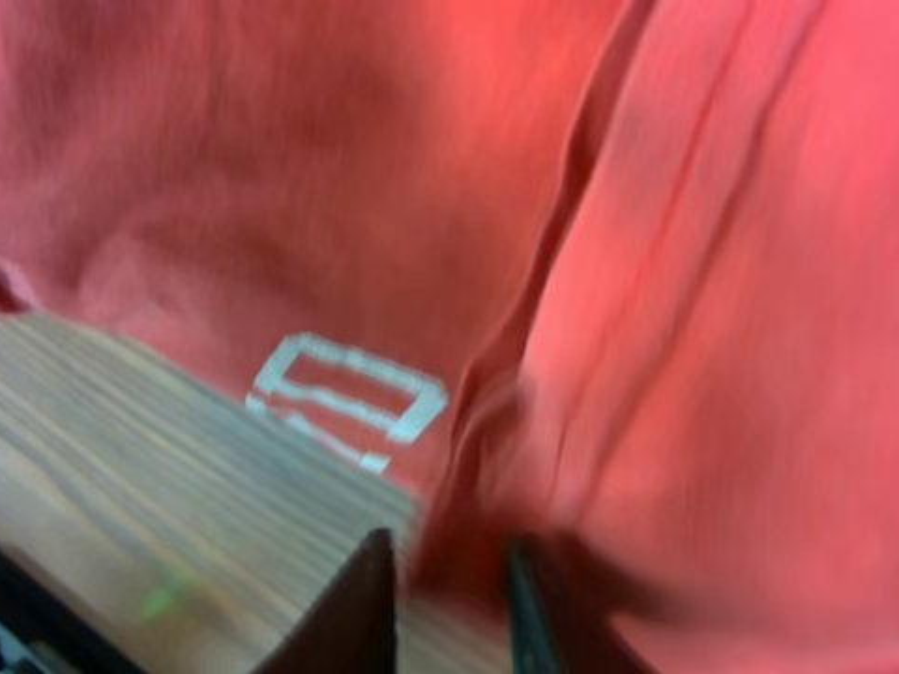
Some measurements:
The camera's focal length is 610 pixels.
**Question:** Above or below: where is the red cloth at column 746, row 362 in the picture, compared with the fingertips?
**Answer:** In the picture, the red cloth at column 746, row 362 is above the fingertips.

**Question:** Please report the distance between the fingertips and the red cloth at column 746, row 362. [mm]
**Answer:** It measures 55 mm.

